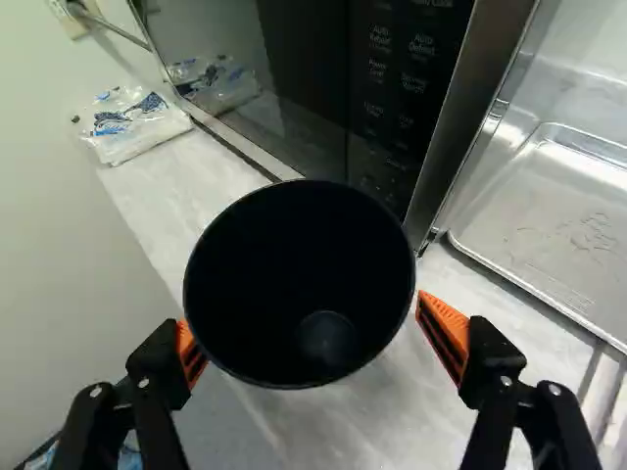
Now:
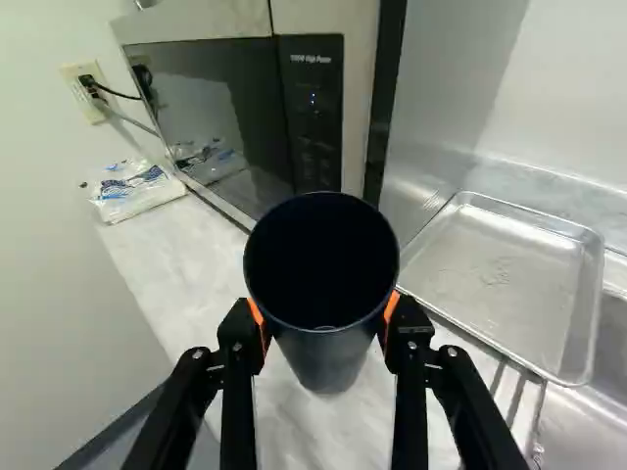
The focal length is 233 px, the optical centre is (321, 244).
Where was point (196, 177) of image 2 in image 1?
[202, 106]
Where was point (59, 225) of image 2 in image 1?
[59, 169]
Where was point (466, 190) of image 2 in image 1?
[553, 121]
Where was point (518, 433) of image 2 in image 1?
[613, 434]
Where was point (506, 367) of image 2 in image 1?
[603, 356]
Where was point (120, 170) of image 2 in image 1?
[113, 100]
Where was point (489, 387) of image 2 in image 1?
[582, 380]
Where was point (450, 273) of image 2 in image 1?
[530, 233]
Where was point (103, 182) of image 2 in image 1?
[96, 115]
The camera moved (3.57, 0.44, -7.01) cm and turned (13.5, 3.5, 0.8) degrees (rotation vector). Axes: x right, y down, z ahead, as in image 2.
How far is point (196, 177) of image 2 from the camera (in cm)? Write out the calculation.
Same point in image 1: (202, 106)
Lens distortion: small
Corrected for the turn = (202, 106) rotated by (-13.5, -3.5, -0.8) degrees = (195, 171)
Disparity in y = 171 - 177 = -6 px, too small to triangulate
Estimated depth ≈ 45.0 cm
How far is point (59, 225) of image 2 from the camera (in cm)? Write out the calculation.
Same point in image 1: (59, 169)
Lens distortion: too large to triangulate
Estimated depth ≈ 54.2 cm
